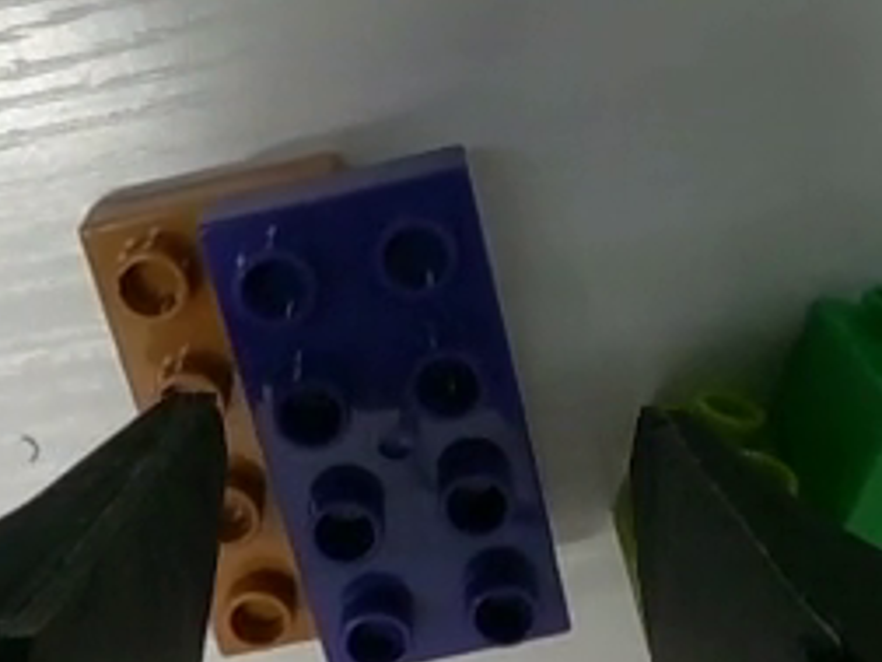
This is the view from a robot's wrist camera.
(1) If a robot used the purple brick at (355, 278)'s position as its estimate of where the orange brick at (138, 236) is, which way would that estimate be off in the image, left or right?
A) right
B) left
Solution: A)
(2) Held up as a printed transparency and seen from its printed side, which side of the purple brick at (355, 278) would the orange brick at (138, 236) be on, right or left?
A) left
B) right
Solution: A)
